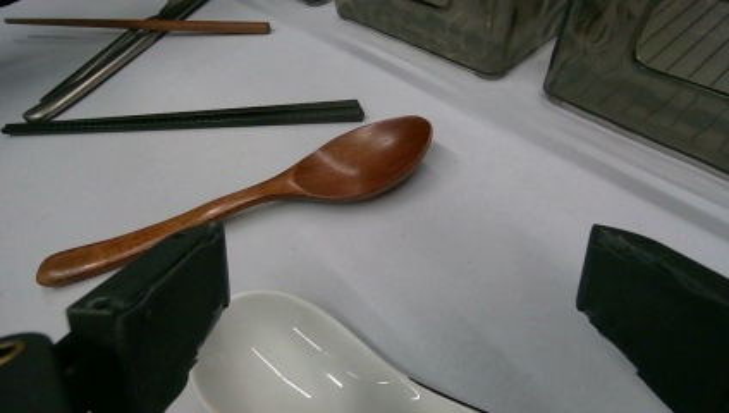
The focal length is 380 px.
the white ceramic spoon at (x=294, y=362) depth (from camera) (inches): 4.6
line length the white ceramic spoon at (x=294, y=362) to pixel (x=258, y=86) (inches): 7.2
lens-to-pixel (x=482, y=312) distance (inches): 5.2
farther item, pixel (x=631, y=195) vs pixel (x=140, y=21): pixel (x=140, y=21)
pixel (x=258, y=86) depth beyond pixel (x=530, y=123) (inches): 2.2
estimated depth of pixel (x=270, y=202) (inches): 7.0
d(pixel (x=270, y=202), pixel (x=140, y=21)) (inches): 9.7
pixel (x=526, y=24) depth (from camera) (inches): 7.9
